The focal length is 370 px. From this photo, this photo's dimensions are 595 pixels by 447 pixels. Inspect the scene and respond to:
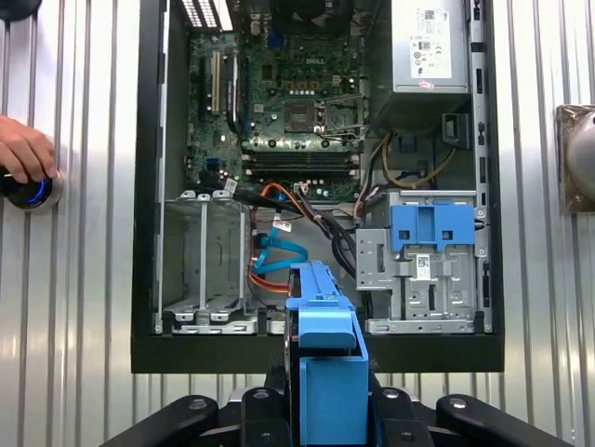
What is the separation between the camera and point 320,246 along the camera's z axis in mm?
514

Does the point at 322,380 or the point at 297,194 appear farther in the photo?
the point at 297,194

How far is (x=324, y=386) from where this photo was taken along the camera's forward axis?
0.11 metres

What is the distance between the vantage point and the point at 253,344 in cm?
34.9

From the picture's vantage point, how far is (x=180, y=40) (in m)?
0.49

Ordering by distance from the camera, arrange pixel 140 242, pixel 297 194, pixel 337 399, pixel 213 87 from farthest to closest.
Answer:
pixel 213 87, pixel 297 194, pixel 140 242, pixel 337 399

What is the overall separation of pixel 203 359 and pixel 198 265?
0.633ft

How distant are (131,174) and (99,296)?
0.18 m

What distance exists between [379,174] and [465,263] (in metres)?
0.20

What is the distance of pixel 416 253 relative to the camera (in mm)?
365

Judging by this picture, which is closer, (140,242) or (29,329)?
(140,242)

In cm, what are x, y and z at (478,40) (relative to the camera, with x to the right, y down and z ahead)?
(18.8, -19.2, 37.5)

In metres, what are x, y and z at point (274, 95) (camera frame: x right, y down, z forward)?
(-0.029, -0.187, 0.522)

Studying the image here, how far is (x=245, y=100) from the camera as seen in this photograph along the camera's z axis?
1.639ft

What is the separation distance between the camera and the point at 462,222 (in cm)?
36.0

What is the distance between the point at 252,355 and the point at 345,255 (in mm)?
146

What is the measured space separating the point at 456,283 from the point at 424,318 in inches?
1.88

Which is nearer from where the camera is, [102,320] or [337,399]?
[337,399]

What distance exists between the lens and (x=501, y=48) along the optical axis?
55.4 centimetres

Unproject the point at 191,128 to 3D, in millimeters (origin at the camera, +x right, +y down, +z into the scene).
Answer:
(-146, -138, 515)

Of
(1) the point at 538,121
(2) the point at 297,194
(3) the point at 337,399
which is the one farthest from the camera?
(1) the point at 538,121

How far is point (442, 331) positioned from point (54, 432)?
21.11 inches

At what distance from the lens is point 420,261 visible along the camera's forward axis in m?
0.36
